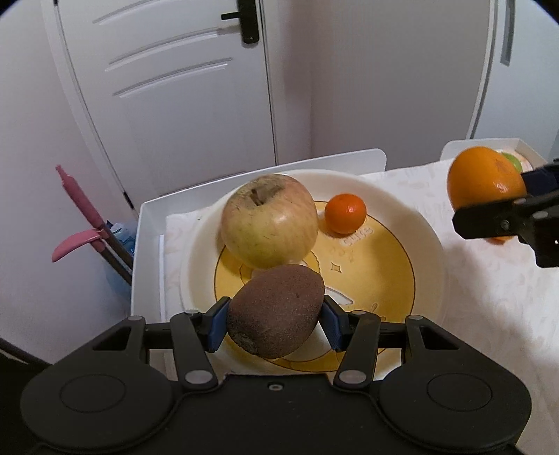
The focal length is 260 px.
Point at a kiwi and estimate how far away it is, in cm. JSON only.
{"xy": [272, 315], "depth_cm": 12.4}
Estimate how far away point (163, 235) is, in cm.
23.5
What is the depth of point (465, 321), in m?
0.17
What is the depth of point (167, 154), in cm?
103.2
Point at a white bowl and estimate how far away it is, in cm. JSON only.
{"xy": [389, 277], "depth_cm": 19.6}
